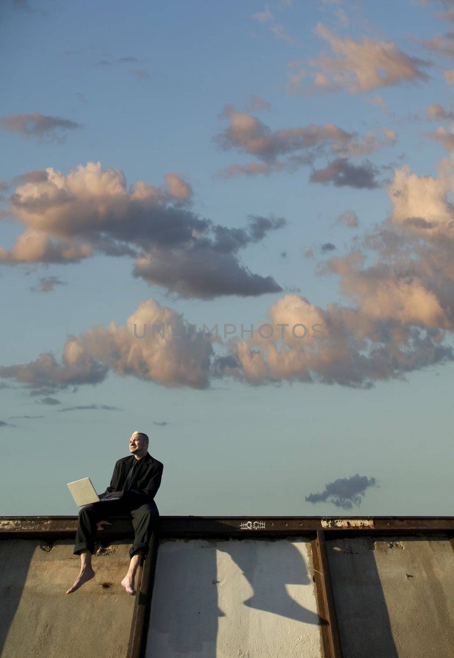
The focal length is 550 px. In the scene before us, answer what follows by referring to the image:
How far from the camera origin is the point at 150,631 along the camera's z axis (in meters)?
6.76

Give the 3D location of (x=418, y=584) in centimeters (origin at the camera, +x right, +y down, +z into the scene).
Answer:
(257, 342, 732)

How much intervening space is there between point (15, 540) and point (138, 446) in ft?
6.87

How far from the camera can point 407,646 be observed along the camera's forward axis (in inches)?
269

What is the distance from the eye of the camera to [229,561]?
7.34 m

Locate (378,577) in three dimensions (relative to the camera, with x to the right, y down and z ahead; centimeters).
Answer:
(204, 333, 733)

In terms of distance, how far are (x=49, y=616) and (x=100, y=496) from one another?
154cm

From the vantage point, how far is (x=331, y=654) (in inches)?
259

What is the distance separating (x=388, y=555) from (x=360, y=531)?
493mm

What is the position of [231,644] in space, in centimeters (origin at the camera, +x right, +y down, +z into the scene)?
(6, 388, 671)

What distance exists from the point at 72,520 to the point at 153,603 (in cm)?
154

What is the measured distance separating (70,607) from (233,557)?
217 cm

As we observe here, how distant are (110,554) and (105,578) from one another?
0.30 meters

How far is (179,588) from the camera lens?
7.10 metres

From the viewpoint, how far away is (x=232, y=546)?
7.46 m

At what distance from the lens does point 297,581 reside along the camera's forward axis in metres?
7.22

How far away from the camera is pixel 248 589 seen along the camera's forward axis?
7.11 meters

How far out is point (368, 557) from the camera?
7.49 metres
